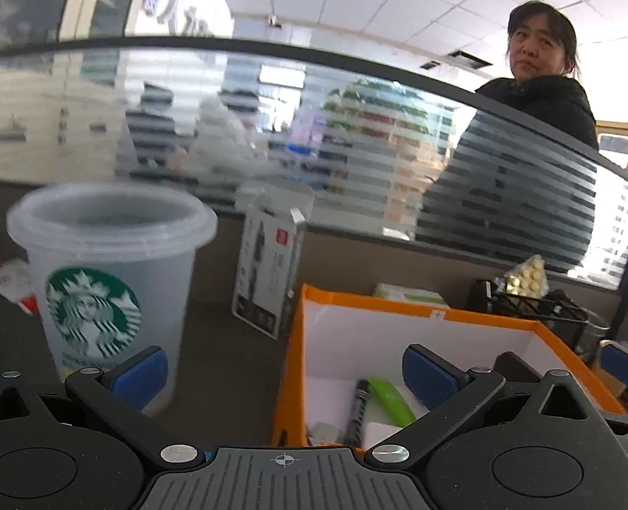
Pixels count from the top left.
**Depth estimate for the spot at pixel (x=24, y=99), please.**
372 mm

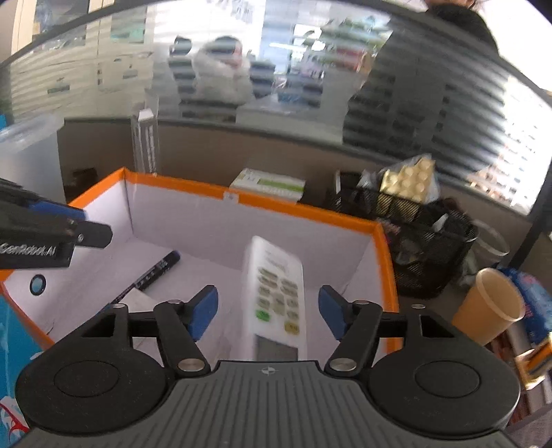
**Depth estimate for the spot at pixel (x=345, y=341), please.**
67 mm

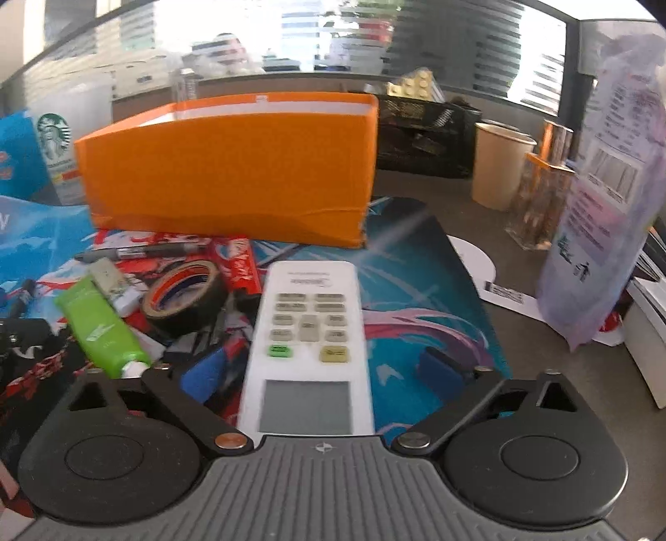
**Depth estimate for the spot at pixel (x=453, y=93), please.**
411 mm

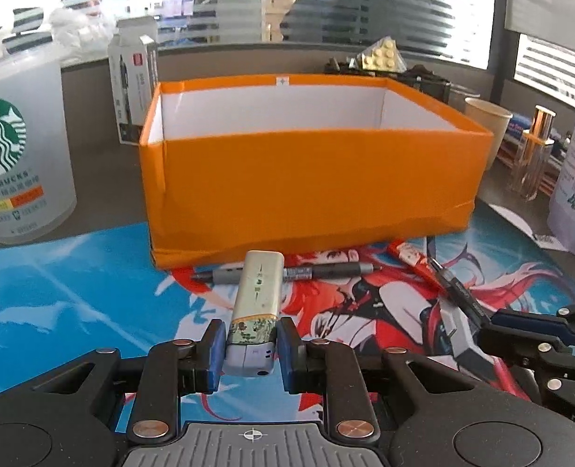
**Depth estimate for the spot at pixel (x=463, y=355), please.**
203 mm

